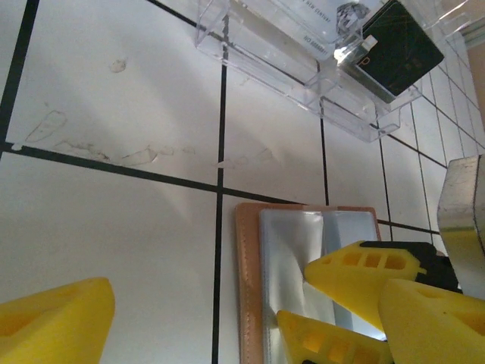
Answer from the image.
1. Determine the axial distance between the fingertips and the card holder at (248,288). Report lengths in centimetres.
Roughly 5.2 centimetres.
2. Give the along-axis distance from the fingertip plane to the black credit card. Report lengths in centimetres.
18.1 centimetres or so.
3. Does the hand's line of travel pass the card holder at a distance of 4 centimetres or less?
nope
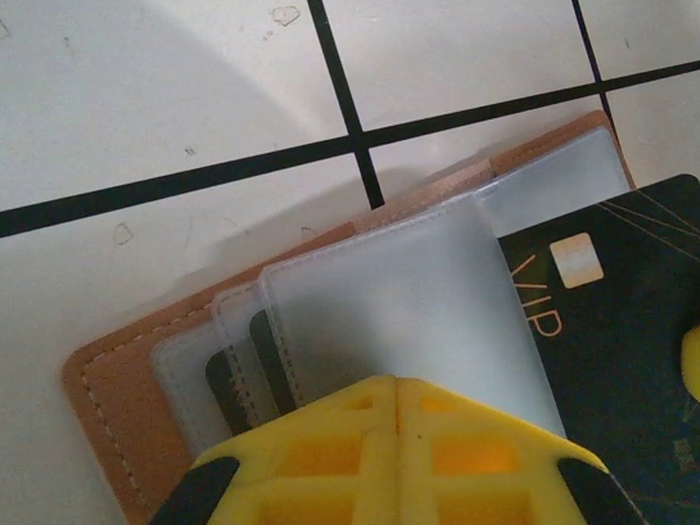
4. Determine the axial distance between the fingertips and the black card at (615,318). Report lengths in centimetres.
Roughly 2.1 centimetres.
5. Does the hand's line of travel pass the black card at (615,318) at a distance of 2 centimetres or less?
nope
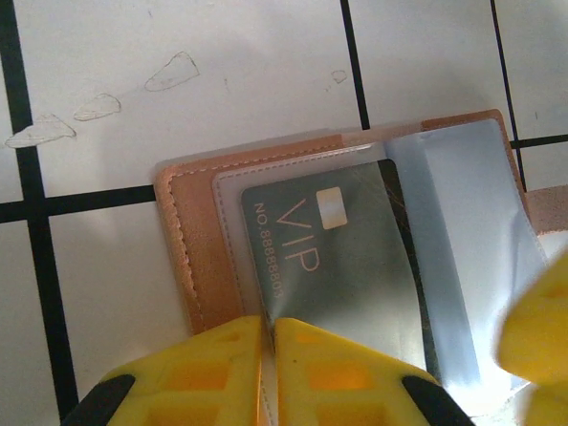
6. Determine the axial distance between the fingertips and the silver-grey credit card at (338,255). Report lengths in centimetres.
Roughly 2.0 centimetres.
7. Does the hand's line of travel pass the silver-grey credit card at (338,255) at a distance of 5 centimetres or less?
yep
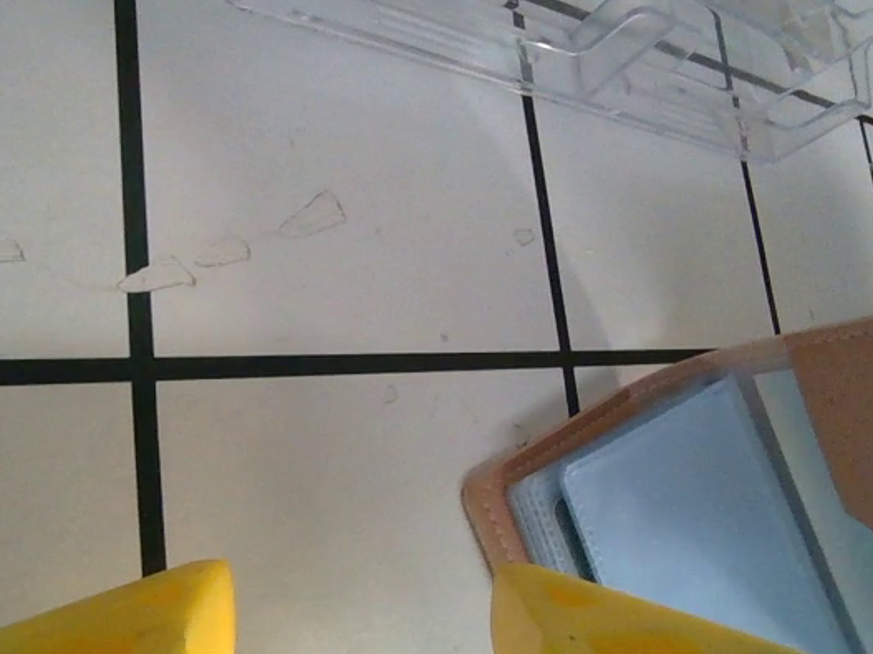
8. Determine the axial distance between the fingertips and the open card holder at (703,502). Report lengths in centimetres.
Roughly 2.9 centimetres.
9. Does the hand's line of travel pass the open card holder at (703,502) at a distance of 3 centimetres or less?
nope
